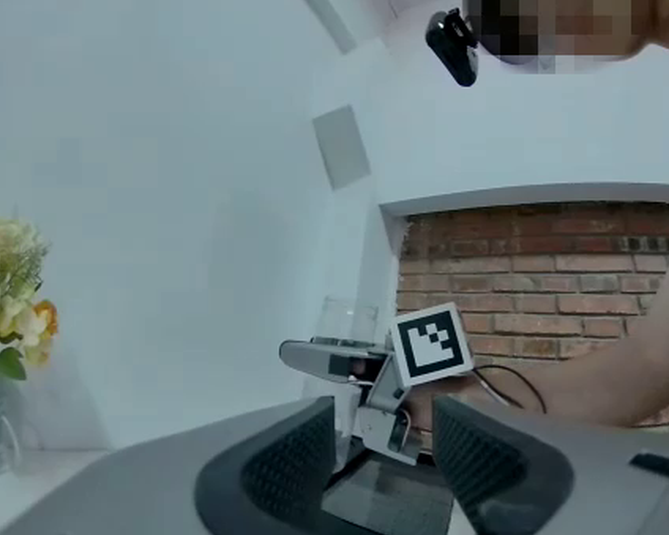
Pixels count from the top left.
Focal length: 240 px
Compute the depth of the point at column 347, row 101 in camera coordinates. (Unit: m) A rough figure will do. It's about 0.62 m away.
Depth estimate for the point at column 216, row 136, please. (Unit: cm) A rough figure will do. The depth is 47 cm.
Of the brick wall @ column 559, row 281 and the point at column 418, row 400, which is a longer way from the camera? The brick wall @ column 559, row 281 sits farther back.
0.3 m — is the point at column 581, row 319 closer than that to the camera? no
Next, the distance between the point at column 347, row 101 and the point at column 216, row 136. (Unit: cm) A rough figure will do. About 38 cm apart.
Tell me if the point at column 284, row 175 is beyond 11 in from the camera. yes
